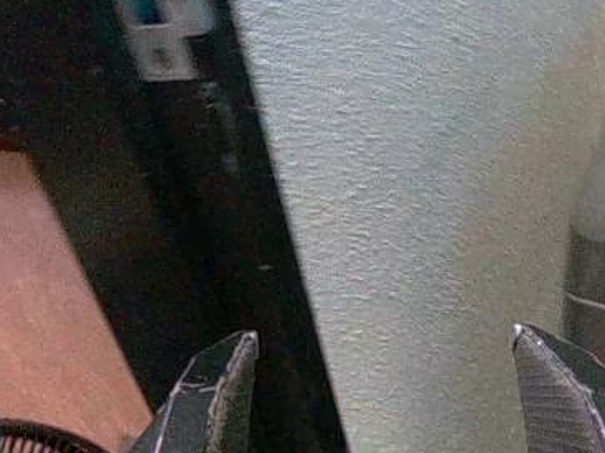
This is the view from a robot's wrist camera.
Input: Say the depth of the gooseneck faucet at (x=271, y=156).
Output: I can't find the gooseneck faucet in this picture.
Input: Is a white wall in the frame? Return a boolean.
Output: True
